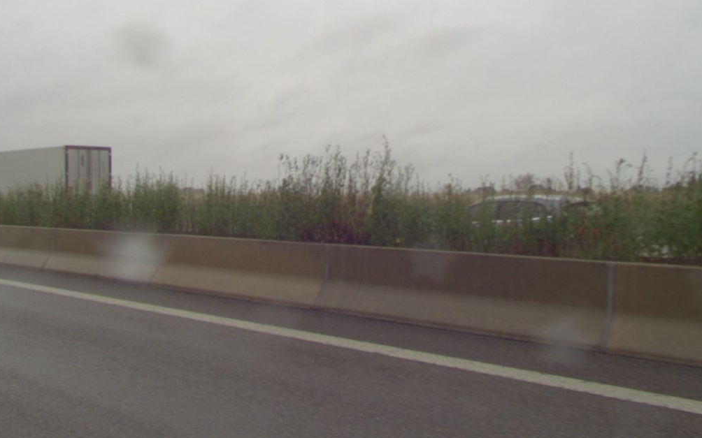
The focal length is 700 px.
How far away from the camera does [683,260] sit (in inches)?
266

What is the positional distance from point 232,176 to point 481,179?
4.65 m

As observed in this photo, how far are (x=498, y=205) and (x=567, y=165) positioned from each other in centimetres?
102

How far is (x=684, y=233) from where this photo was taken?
6.76 meters

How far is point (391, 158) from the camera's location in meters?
9.40

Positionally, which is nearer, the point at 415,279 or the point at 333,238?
the point at 415,279

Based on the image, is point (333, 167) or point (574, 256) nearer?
point (574, 256)

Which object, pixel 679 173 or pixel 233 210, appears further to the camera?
pixel 233 210

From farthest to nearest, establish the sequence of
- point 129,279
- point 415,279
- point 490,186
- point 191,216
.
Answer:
point 191,216 → point 129,279 → point 490,186 → point 415,279

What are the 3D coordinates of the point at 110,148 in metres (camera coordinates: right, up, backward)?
(-12.22, 3.48, -35.00)

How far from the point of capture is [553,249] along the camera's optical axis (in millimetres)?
7787

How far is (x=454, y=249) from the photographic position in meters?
8.45

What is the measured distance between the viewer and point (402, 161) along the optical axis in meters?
9.16

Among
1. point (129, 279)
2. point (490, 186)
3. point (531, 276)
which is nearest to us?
point (531, 276)

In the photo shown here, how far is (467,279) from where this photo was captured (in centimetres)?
746

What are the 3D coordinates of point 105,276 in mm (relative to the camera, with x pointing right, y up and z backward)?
(-4094, -938, -11606)

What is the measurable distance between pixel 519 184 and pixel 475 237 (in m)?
1.02

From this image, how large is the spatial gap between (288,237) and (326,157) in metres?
1.22

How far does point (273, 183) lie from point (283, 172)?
3.65ft

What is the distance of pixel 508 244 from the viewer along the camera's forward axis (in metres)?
8.14

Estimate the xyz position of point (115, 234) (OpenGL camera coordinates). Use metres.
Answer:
(-4.44, -0.28, -13.11)

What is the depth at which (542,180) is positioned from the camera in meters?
8.42

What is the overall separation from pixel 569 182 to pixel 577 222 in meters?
1.00
